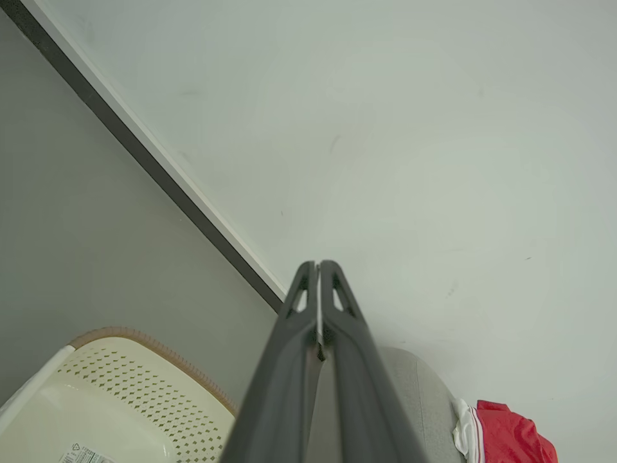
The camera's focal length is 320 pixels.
The spot at [114, 330] is at a depth of 33 cm.
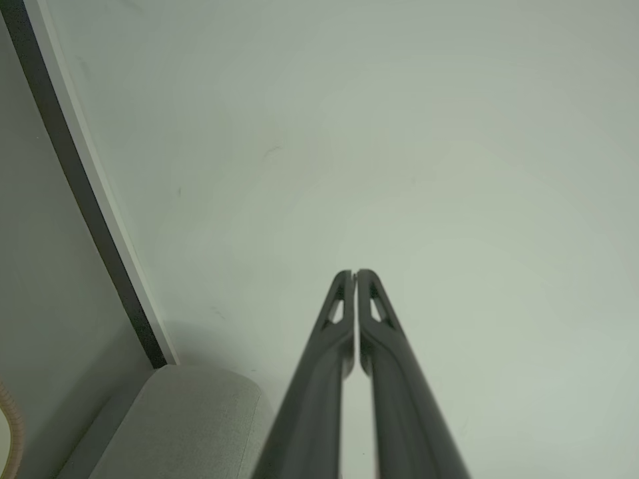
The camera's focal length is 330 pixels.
The spot at [296, 92] is at a depth of 51 cm.
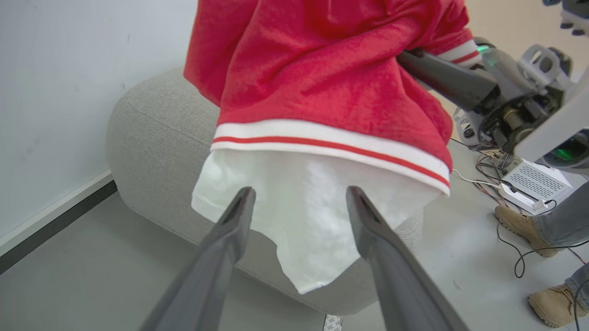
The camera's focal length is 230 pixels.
The spot at [68, 66] is at a depth of 36 cm.
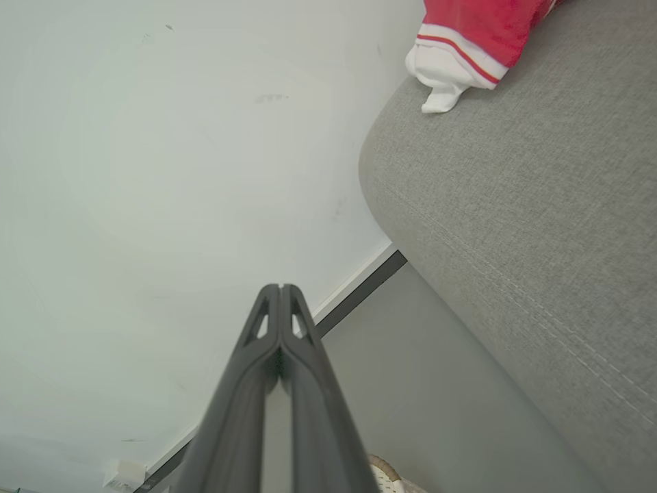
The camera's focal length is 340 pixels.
The spot at [419, 157] is at a depth of 32 cm.
